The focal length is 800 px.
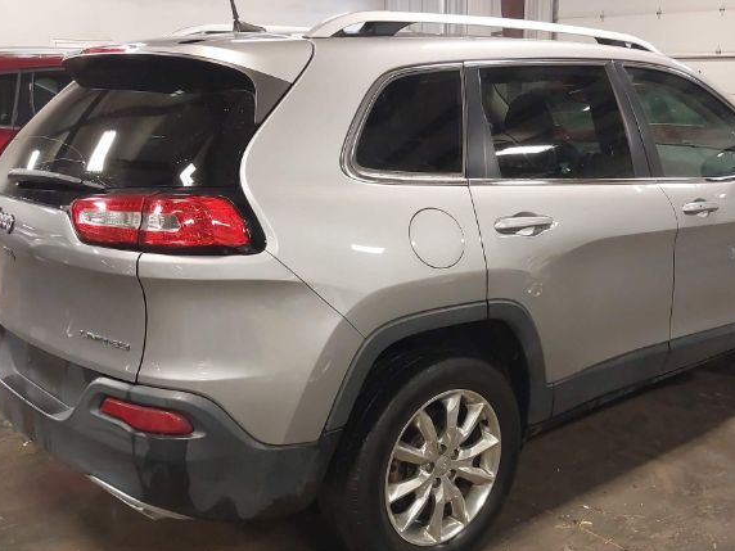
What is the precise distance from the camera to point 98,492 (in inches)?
120

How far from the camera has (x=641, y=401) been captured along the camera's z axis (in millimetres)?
3808

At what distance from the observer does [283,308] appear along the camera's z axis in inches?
77.2

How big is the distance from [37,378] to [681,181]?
7.67ft

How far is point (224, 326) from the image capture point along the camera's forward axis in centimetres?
193

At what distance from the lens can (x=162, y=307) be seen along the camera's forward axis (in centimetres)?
193

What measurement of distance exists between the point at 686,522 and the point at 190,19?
32.6 feet

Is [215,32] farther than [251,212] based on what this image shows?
Yes

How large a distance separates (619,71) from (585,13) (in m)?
9.24

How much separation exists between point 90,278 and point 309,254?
55 cm

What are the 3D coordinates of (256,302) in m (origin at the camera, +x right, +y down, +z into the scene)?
(-0.27, 0.07, 1.94)

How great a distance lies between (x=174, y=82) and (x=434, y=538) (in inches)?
60.5

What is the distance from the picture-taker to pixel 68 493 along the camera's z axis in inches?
120

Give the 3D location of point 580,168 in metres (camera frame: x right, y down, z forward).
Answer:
(0.73, -0.36, 2.70)

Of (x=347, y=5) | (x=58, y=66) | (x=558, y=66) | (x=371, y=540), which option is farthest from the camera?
(x=347, y=5)

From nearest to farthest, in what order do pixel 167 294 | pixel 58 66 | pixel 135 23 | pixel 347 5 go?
pixel 167 294, pixel 58 66, pixel 135 23, pixel 347 5

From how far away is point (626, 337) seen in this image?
9.34 ft

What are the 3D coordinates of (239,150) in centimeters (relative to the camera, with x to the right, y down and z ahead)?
(-31, -31, 202)

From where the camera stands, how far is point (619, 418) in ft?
11.9

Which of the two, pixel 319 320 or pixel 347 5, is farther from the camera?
pixel 347 5

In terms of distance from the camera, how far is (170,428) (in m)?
1.95

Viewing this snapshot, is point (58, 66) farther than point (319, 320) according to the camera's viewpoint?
Yes

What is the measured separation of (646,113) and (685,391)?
166 cm
